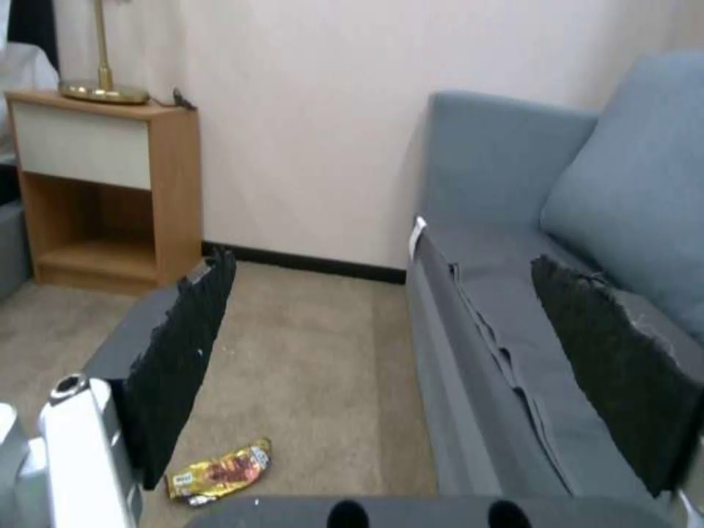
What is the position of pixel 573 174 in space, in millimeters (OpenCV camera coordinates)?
(639, -202, 1030)

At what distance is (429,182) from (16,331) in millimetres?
1222

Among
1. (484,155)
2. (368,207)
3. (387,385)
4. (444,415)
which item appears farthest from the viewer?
(368,207)

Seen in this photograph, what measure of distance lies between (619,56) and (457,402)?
1200mm

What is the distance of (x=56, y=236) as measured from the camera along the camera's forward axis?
1.162 meters

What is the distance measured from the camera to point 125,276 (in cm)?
111.9

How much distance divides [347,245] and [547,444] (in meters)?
1.081

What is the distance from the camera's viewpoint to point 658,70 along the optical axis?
915 millimetres

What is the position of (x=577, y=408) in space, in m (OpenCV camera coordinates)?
(0.274, 0.130, 0.434)

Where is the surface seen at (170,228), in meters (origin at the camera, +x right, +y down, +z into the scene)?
(-0.592, -0.094, 1.157)

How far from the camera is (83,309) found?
1.052m

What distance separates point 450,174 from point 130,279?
1058 millimetres

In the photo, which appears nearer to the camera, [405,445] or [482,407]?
[482,407]

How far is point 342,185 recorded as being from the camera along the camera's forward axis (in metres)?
1.360

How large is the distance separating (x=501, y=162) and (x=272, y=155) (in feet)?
2.646

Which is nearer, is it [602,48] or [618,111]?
[618,111]

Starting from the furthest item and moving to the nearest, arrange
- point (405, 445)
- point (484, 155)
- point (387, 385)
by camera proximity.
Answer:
point (484, 155), point (387, 385), point (405, 445)

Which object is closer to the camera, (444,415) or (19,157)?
(444,415)

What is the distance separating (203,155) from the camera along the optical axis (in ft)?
4.430

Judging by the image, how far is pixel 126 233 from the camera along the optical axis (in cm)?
132.2

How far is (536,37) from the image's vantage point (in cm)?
120.9

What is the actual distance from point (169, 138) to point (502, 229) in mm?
1050

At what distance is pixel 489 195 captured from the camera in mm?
1171
